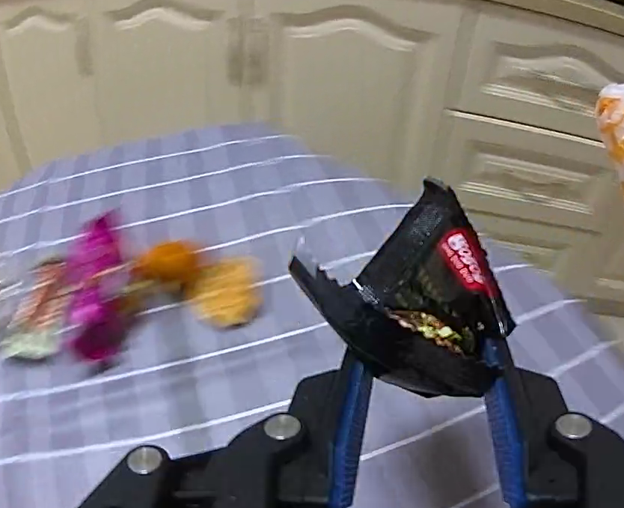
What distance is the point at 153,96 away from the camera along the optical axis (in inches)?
37.39

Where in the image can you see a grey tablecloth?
[46, 472]

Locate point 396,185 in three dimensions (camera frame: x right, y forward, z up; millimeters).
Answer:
(176, 950, 144)

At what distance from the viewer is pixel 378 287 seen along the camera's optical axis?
0.11m

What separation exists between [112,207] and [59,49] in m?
0.90

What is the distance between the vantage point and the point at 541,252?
97.7cm

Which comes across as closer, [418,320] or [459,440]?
[418,320]

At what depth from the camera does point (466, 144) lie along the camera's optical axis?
840 millimetres

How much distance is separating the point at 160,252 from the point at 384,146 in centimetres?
72.5

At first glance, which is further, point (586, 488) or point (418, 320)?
point (418, 320)

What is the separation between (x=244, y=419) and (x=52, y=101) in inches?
45.48

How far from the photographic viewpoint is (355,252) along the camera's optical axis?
0.28m

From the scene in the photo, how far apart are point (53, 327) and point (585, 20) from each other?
82.8cm

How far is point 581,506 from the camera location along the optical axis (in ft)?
0.18

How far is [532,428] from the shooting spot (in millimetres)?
76

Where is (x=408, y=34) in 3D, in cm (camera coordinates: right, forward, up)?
(15.5, 72.2, 38.1)

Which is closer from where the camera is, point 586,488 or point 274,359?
point 586,488

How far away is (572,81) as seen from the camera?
686 mm
